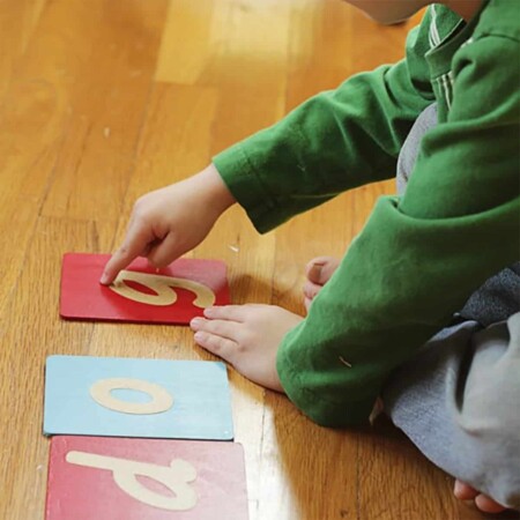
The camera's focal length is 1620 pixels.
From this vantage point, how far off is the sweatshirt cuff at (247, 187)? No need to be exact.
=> About 1.4m
